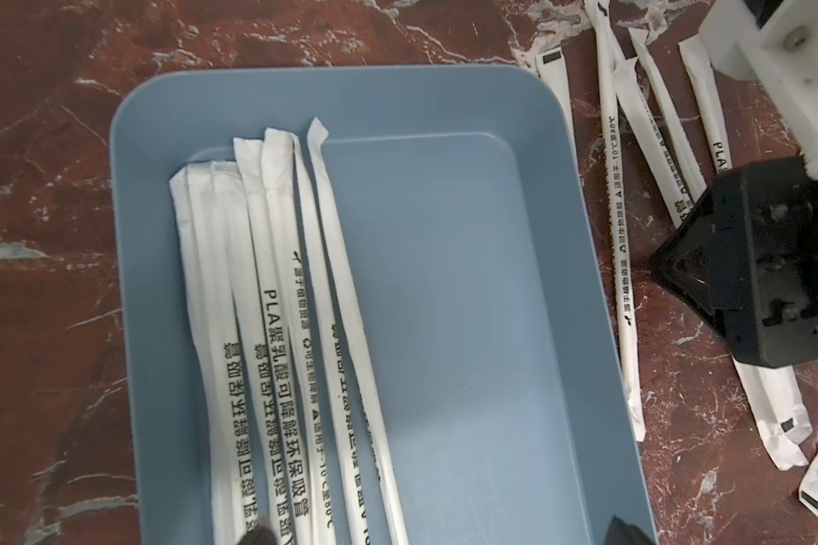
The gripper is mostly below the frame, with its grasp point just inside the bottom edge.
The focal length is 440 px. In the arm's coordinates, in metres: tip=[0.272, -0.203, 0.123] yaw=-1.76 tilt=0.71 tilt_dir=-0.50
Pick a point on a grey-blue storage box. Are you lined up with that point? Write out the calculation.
Grey-blue storage box: at (449, 157)
Spot straight below the gripper: (383, 469)
Error right in the image ≈ 0.032 m
Error up in the image ≈ 0.143 m
Image right, in the arm's axes = (cos(yaw), sin(yaw)) = (cos(-1.76), sin(-1.76)) = (-0.188, -0.982)
Image up, in the arm's axes = (-sin(yaw), cos(yaw)) = (0.982, -0.188)
Move = error right × image right + error up × image up = 0.032 × (-0.188, -0.982) + 0.143 × (0.982, -0.188) = (0.134, -0.058) m
New position = tip + move = (0.272, -0.203) + (0.134, -0.058) = (0.406, -0.261) m
Distance to move = √(0.134² + (-0.058)²) = 0.146 m
Lined up (within 0.02 m)? 0.146 ≥ 0.02, so no
